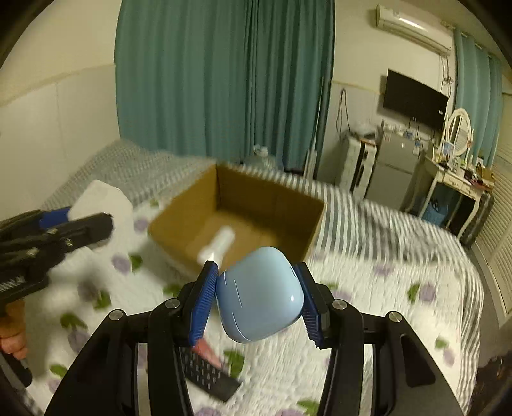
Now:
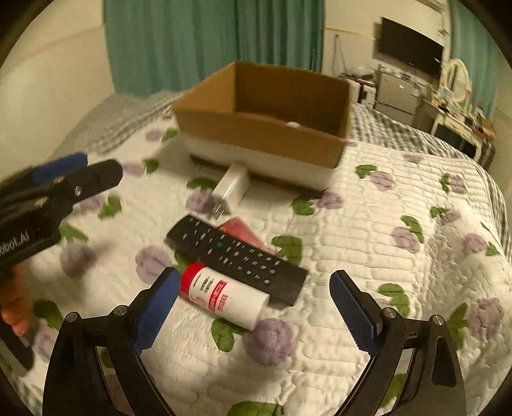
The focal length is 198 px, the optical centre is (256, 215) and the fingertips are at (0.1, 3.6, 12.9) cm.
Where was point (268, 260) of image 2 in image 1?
[213, 372]
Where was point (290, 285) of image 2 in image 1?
[227, 389]
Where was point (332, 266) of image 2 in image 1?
[262, 381]
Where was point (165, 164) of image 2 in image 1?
[147, 263]
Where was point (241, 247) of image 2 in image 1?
[195, 359]
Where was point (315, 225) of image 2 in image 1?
[257, 347]
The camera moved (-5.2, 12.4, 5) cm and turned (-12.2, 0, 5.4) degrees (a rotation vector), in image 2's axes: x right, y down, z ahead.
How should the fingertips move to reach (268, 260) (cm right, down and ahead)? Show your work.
Match in image 1: (213, 372)
Lens distortion: too large to triangulate
Depth by eye: about 18.5 cm
Right of the camera = (x - centre x) * depth / focal length = (268 - 256) * 18.5 / 198 = 1.1 cm
Down from the camera = (y - centre y) * depth / focal length = (260 - 215) * 18.5 / 198 = 4.2 cm
From the fingertips = (right, down, depth) - fingertips = (1.1, 4.2, 18.5) - (0.1, 3.6, 12.9) = (1.0, 0.6, 5.6) cm
Between the fingers? no
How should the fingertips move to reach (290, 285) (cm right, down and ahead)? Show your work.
Match in image 1: (227, 389)
Lens distortion: too large to triangulate
Depth by eye: about 17.2 cm
Right of the camera: about 3.1 cm
Down from the camera: about 6.5 cm
From the fingertips = (right, down, depth) - fingertips = (3.1, 6.5, 17.2) - (0.1, 3.6, 12.9) = (3.0, 2.9, 4.3) cm
Between the fingers? no
